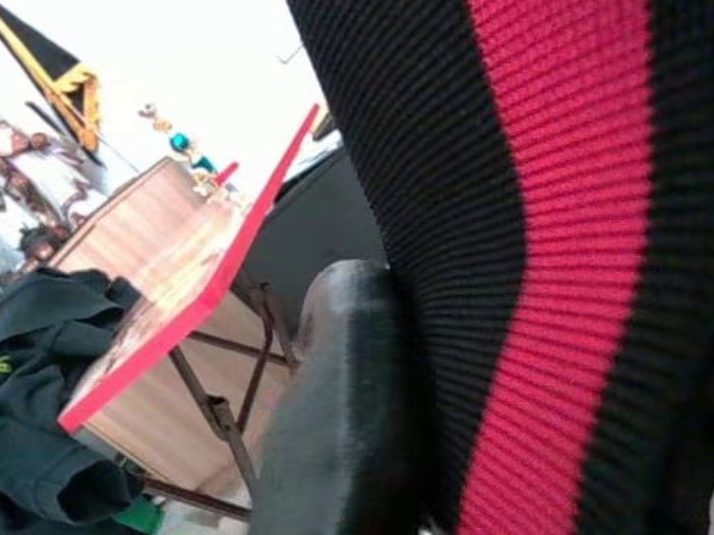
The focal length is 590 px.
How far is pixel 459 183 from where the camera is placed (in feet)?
0.199

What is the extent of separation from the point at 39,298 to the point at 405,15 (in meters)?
0.813

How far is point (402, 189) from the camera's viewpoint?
70 mm

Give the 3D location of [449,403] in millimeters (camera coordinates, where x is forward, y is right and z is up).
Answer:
(61, 10, -14)

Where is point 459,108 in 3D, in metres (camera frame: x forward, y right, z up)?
(0.060, 0.011, 0.017)

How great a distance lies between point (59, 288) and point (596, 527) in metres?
0.827

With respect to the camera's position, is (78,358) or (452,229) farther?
(78,358)

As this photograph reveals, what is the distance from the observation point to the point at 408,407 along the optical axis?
0.062 meters

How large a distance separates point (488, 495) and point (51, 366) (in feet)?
2.421

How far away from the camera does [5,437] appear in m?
0.626

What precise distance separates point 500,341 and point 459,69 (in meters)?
0.028

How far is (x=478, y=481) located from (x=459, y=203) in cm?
2.9

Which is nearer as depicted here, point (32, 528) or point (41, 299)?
point (32, 528)

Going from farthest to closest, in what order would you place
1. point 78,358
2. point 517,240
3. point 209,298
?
point 78,358
point 209,298
point 517,240

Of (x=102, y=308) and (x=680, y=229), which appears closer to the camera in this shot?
(x=680, y=229)

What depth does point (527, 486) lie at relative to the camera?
0.061 m

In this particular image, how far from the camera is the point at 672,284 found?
6.0 cm

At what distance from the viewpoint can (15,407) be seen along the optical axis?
63.3 centimetres

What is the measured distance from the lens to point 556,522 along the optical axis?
0.200ft

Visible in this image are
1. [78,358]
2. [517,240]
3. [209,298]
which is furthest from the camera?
[78,358]

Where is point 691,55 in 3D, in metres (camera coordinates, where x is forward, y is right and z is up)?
(0.057, 0.035, 0.022)

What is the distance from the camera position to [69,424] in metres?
0.610
